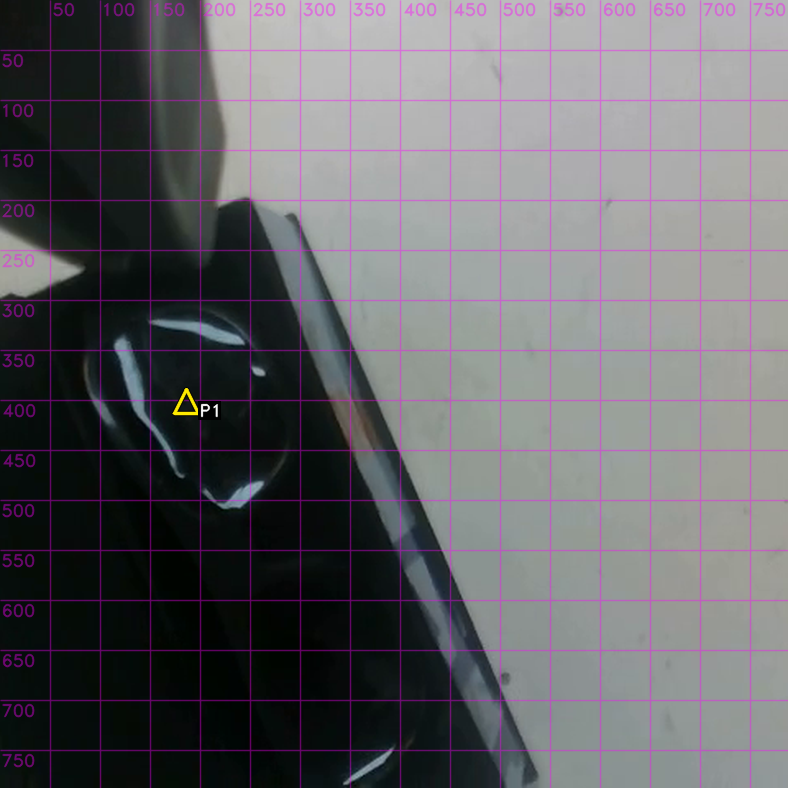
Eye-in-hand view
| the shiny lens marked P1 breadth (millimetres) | 41 |
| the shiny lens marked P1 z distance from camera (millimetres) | 245 |
